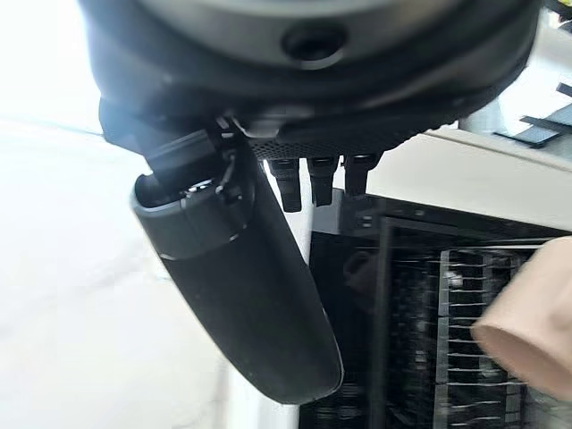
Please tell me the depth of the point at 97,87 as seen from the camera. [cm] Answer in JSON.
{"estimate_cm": 5.0}

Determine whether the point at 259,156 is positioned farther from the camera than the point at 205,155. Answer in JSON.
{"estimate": true}

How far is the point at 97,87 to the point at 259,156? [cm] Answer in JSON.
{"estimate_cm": 4.0}

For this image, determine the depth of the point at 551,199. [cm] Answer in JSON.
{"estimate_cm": 35.9}

